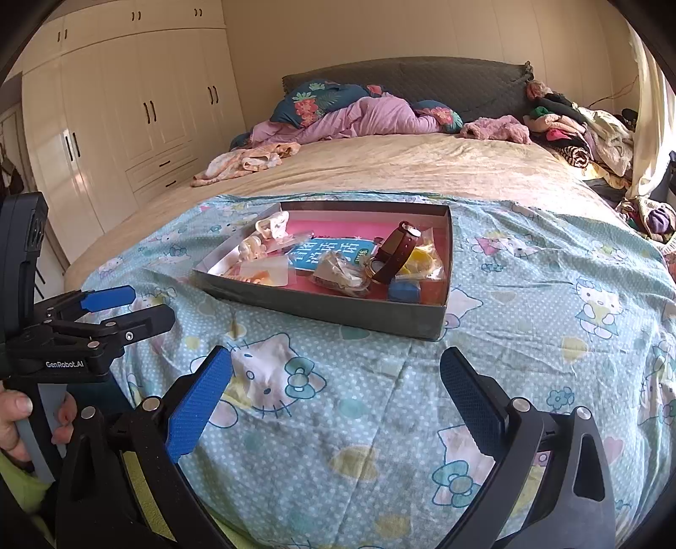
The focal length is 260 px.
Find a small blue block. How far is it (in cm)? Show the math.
Position in the image: (403, 291)
Opposite edges: (388, 289), (420, 292)
Apparent size = √((420 - 388)² + (292 - 289)²) = 32 px
True size ≈ 3.0 cm
Distance = focal length × true size / apparent size = 260 × 3.0 / 32 = 24.4 cm
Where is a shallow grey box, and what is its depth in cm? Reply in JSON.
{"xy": [338, 310], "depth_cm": 23.6}
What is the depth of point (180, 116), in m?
1.776
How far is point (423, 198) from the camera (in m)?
0.474
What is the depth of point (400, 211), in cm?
38.8
